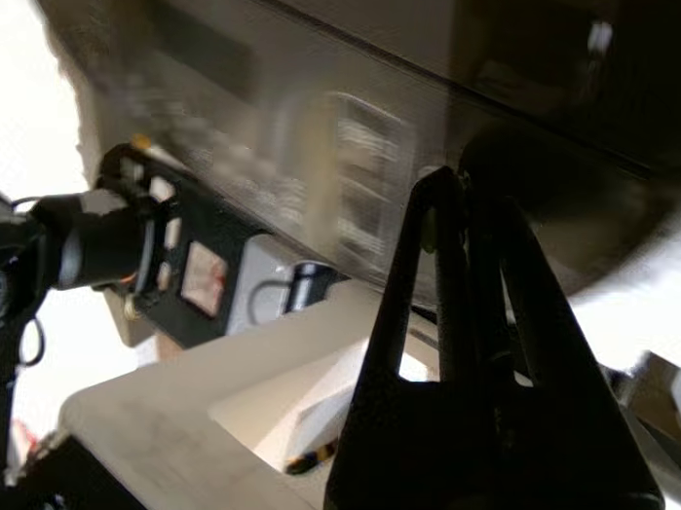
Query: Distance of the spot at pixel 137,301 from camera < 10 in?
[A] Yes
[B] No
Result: [B]
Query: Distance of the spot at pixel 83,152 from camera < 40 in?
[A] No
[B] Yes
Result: [B]
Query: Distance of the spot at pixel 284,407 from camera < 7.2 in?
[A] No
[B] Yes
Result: [A]
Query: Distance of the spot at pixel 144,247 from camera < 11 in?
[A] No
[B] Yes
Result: [A]
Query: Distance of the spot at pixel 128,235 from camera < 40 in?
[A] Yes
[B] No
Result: [A]
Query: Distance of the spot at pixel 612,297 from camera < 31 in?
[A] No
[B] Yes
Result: [B]
